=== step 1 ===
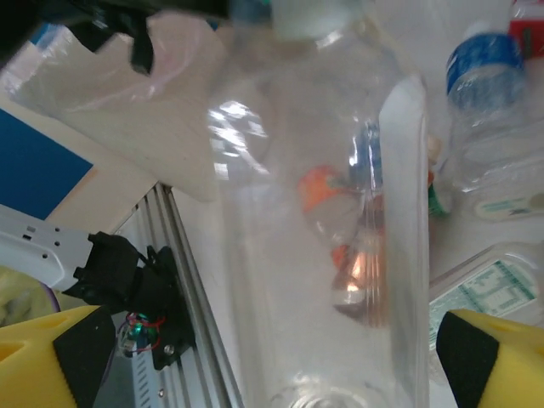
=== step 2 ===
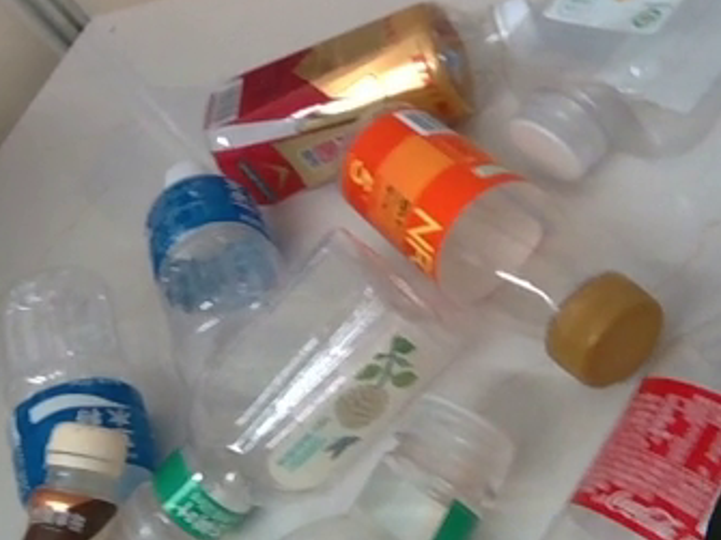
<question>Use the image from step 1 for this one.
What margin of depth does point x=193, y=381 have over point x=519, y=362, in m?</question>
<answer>0.331 meters</answer>
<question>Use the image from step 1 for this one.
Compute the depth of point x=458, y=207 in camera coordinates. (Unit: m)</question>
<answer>0.278 meters</answer>
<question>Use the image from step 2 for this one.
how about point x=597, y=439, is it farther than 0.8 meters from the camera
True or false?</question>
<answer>false</answer>
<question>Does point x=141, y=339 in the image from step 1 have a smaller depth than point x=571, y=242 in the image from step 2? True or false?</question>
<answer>false</answer>
